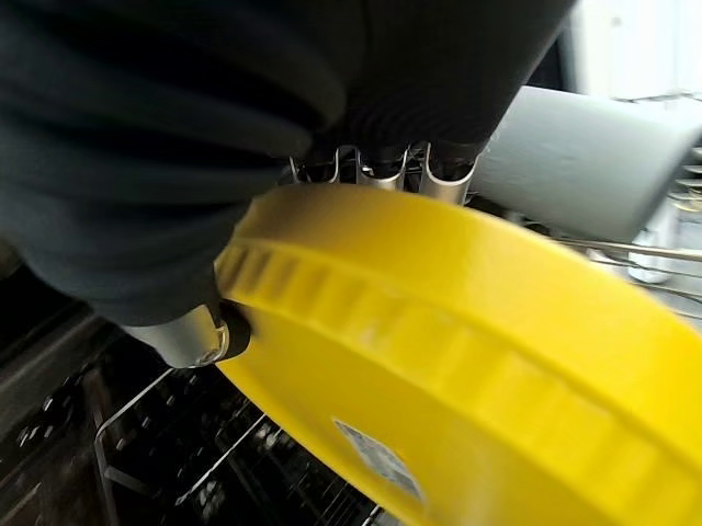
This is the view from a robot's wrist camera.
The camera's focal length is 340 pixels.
**Question:** Range to the surface at (286, 89)?
**Answer:** 0.051 metres

**Question:** Distance from camera to the surface at (338, 198): does it exceed 0.15 metres? (Y/N)
**Answer:** N

**Question:** Of the surface at (432, 449) and the surface at (433, 350), which lies nearer to the camera?
**Answer:** The surface at (433, 350)

**Question:** is the surface at (323, 190) nearer to camera compared to the surface at (278, 153)
(Y/N)
**Answer:** N

